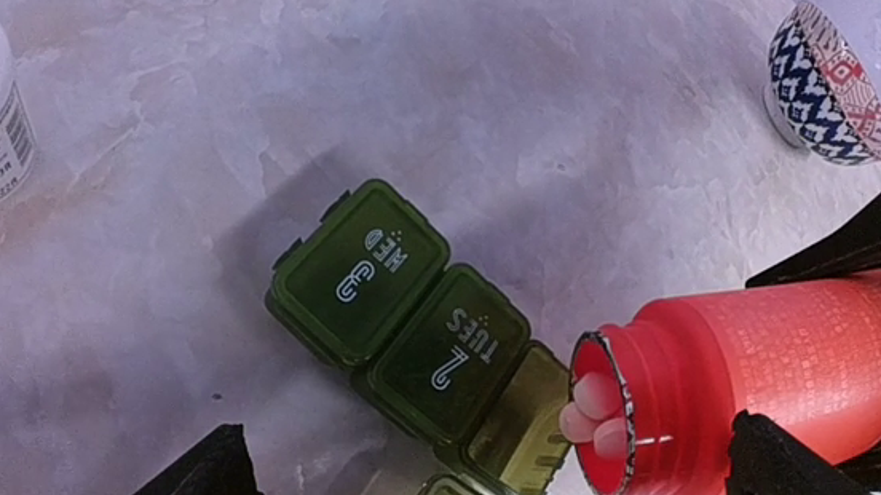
Horizontally, the white bottle at 0,131 falls on this side of the gripper in the photo: left
Carrying the red pill bottle at 849,361 to the white bottle at 0,131 means a horizontal move to the left in the frame.
The answer for where the red pill bottle at 849,361 is vertically in the image relative to the white bottle at 0,131 is down.
